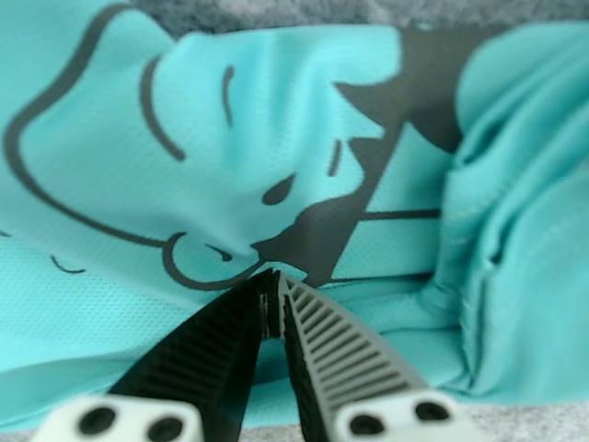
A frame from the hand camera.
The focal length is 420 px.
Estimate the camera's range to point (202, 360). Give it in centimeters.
Somewhere near 9.2 cm.
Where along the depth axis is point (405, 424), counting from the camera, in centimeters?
Roughly 7.0 cm.
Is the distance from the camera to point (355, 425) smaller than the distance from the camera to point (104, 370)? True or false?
true
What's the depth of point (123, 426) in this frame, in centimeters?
It's 6.9 cm away.
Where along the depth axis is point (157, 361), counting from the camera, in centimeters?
Its depth is about 9.0 cm.
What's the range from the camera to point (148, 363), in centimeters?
Depth: 9.0 cm.
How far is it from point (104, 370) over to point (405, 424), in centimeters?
approx 10.4 cm
